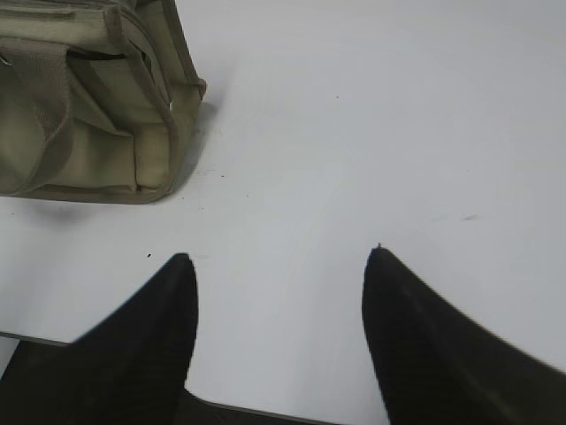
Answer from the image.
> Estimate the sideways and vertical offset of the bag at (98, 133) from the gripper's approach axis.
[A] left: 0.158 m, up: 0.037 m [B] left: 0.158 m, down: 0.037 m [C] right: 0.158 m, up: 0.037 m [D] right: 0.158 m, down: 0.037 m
[B]
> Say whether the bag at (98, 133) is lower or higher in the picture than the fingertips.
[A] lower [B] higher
[B]
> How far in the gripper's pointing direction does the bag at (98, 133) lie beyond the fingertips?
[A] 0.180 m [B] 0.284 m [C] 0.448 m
[B]
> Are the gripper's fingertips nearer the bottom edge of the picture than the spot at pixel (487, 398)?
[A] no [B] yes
[A]
